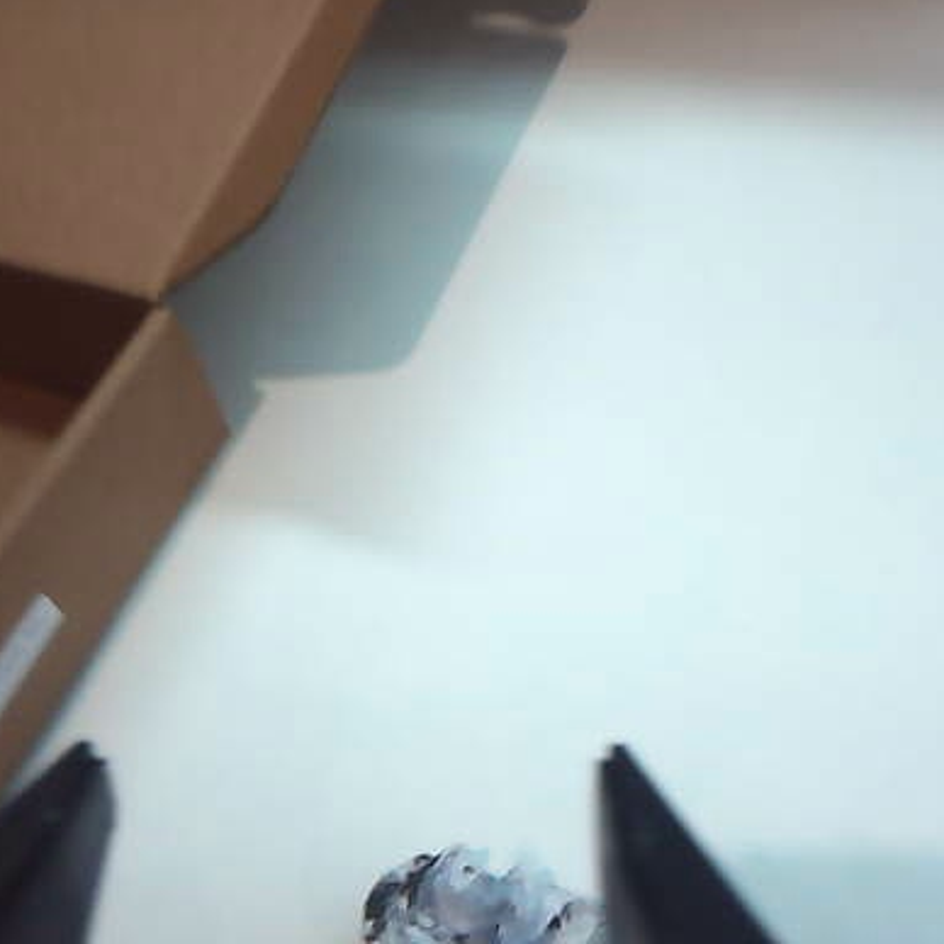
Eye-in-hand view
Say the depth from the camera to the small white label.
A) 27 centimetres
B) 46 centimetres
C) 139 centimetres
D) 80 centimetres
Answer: A
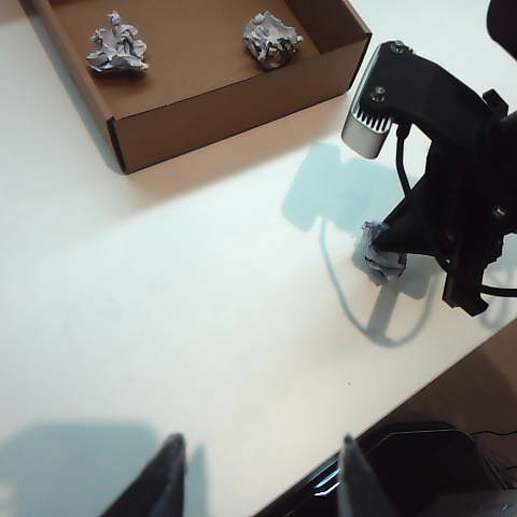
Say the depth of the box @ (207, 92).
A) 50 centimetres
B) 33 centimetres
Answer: B
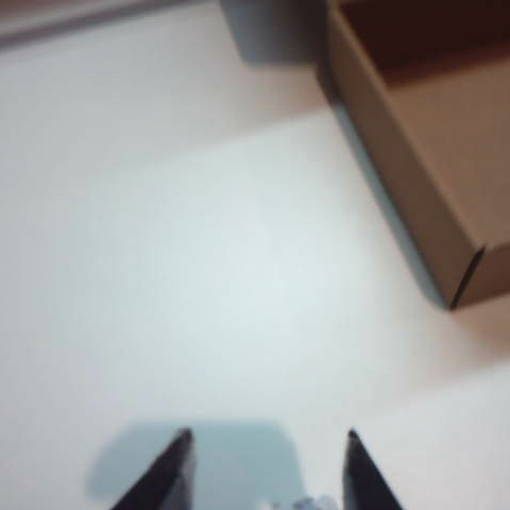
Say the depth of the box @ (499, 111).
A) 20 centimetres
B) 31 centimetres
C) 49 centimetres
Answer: B
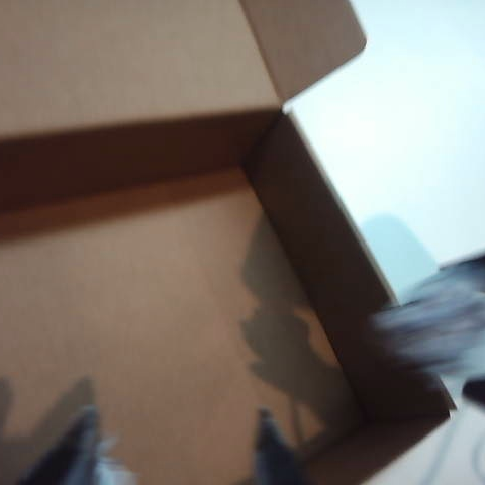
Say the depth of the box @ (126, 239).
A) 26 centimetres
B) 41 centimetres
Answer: A
